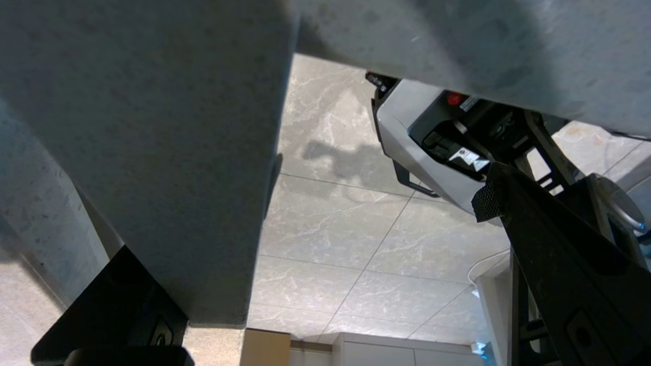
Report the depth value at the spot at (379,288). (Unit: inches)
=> 72.4 in
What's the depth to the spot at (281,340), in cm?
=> 233.8 cm
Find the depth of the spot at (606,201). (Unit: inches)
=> 21.9 in
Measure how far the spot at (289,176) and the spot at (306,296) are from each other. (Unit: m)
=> 0.960 m
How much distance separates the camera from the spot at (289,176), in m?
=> 1.229 m
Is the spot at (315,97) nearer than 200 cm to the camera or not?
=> Yes
